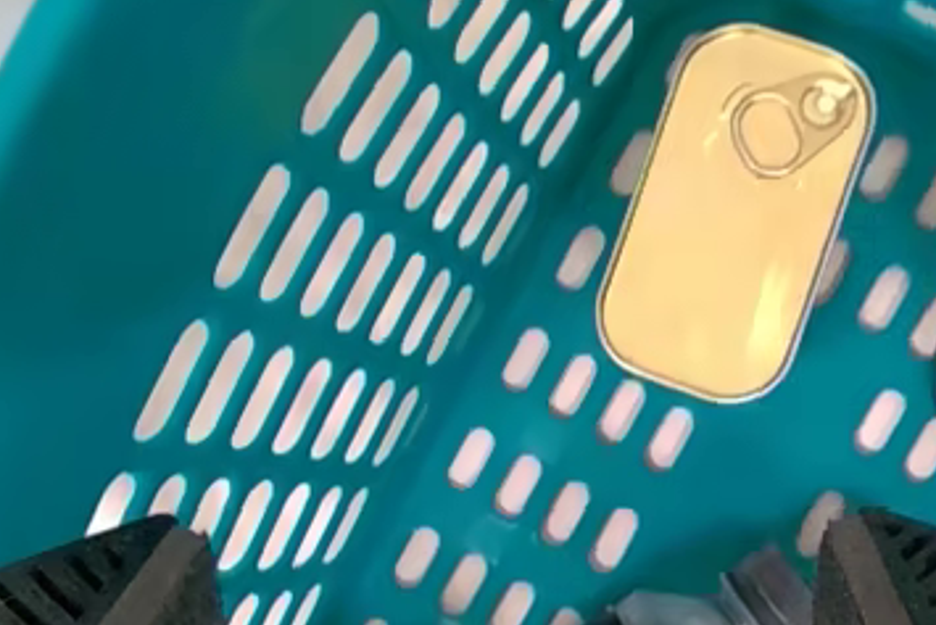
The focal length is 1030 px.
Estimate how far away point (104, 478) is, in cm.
19.6
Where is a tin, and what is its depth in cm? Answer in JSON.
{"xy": [763, 130], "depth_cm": 28.1}
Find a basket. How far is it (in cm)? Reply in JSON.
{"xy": [254, 270], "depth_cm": 20.6}
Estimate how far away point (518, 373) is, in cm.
34.0
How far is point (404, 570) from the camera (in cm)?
34.5
